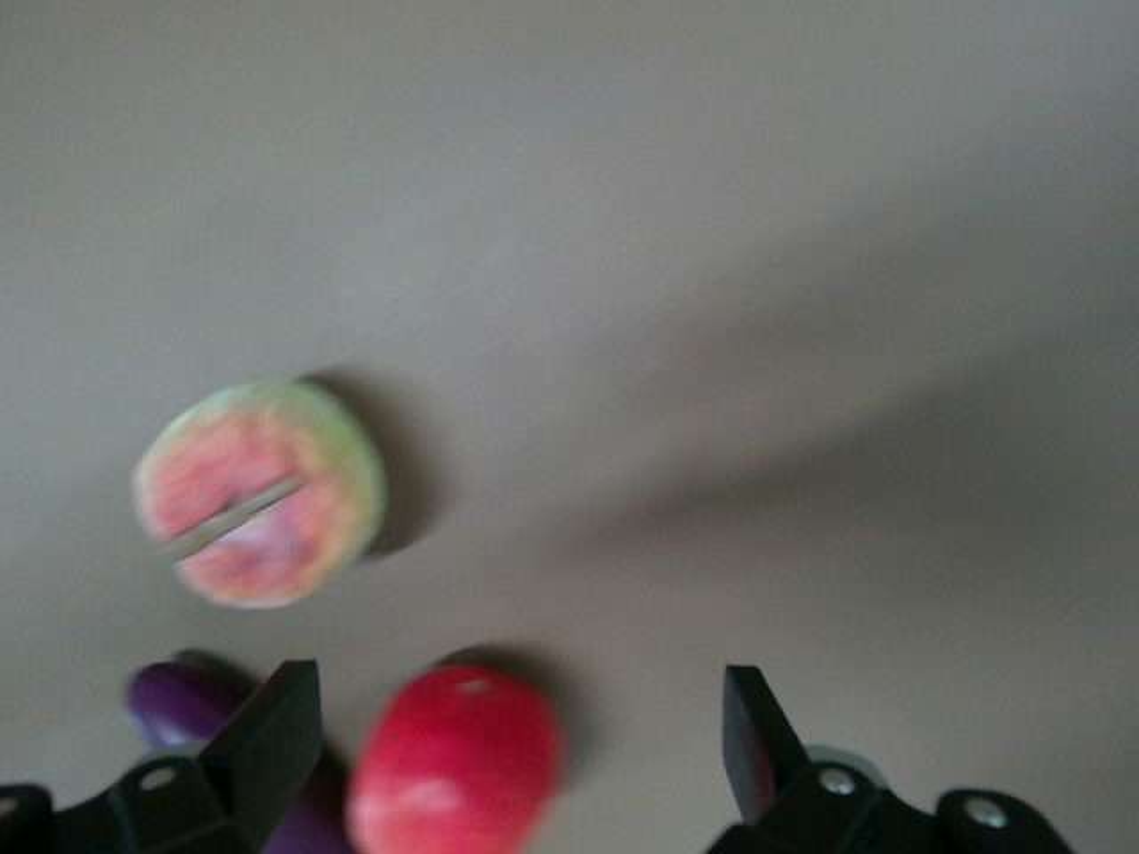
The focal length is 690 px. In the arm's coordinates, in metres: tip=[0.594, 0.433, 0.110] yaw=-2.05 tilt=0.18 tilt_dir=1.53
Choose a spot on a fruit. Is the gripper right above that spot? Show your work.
Fruit: at (258, 490)
Where the gripper would land: (587, 531)
Gap right in the image ≈ -0.096 m
Gap up in the image ≈ 0.031 m
Image right, in the arm's axes = (cos(yaw), sin(yaw)) = (cos(-2.05), sin(-2.05)) = (-0.461, -0.887)
Image up, in the arm's axes = (-sin(yaw), cos(yaw)) = (0.887, -0.461)
Move = gap right × image right + gap up × image up = -0.096 × (-0.461, -0.887) + 0.031 × (0.887, -0.461) = (0.072, 0.071) m
Goal = tip + move = (0.594, 0.433) + (0.072, 0.071) = (0.666, 0.504) m
Length of the move = √(0.072² + 0.071²) = 0.101 m
Lined up (within 0.02 m)? 0.101 ≥ 0.02, so no
